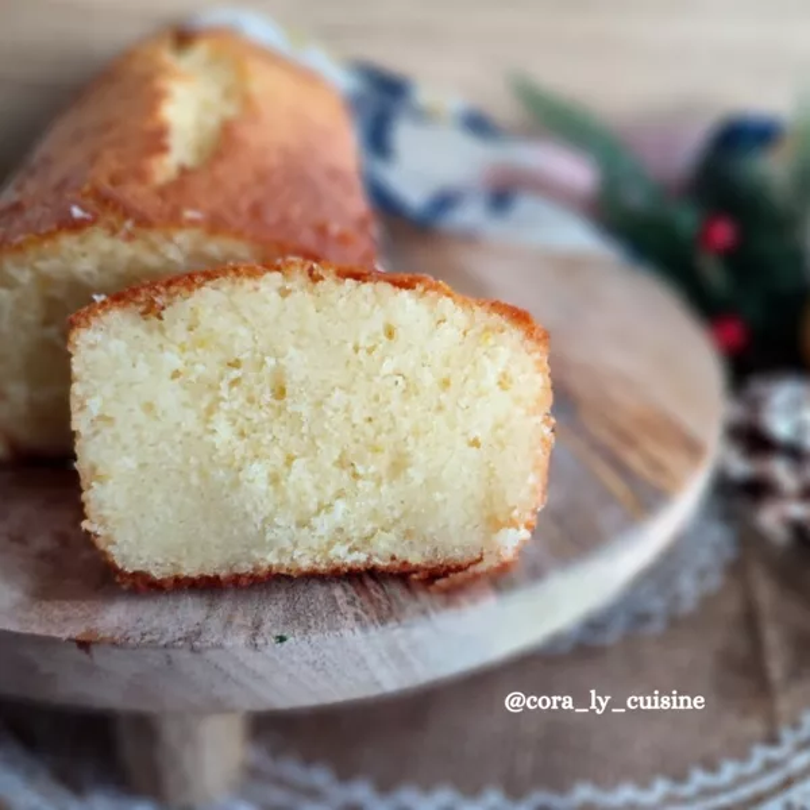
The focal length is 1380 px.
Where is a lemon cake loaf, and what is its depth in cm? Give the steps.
Location: (308, 425)
Opposite edges: (73, 421), (551, 429)
Size in pixels = √((551 - 73)² + (429 - 421)²) = 478 px
Physical size ≈ 10.0 cm
Depth = focal length · physical size / size in pixels = 1380 · 10.0 / 478 = 28.9 cm
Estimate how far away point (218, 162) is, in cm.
35.3
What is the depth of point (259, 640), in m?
0.283
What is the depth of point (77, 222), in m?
0.315
